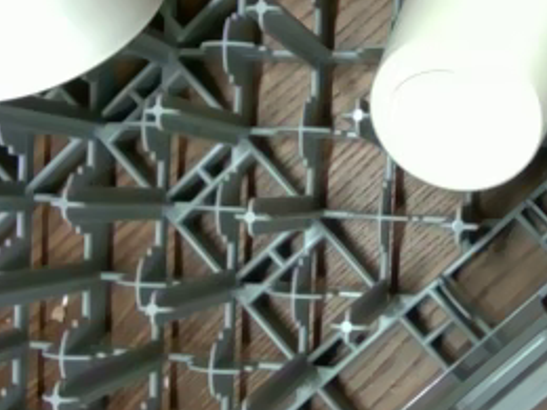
- Please tell me the depth of the surface at (165, 104) as seen from the camera. Give it in inches. Format: JSON
- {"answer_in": 10.3}
- Depth estimate for the surface at (308, 78), please. Give it in inches. Format: JSON
- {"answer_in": 13.3}
- What's the length of the vector from the surface at (449, 234) to the surface at (165, 104) in inches? Format: JSON
- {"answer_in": 5.6}
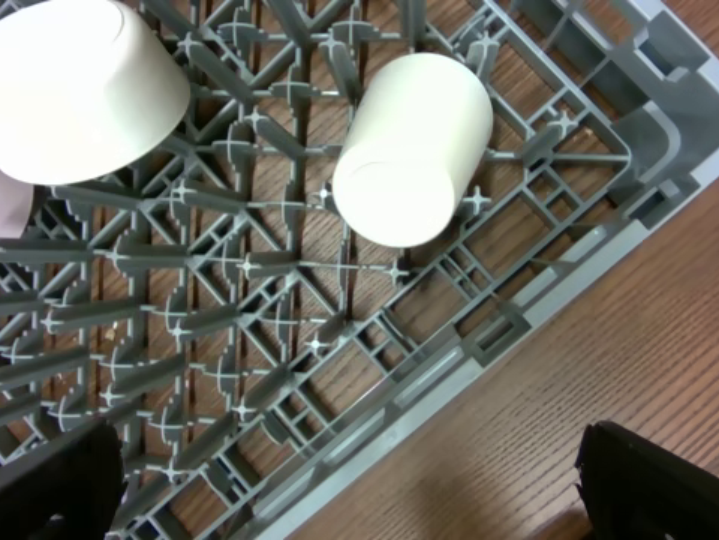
- Please tell me the depth of the surface at (343, 263) as seen from the camera. Give it in inches. Format: JSON
- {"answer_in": 12.8}
- Depth estimate for the surface at (119, 483), please. Give it in inches. Format: JSON
- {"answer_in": 3.8}
- What's the length of the vector from the surface at (343, 263) to the surface at (9, 512) in inches? Format: JSON
- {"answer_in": 10.5}
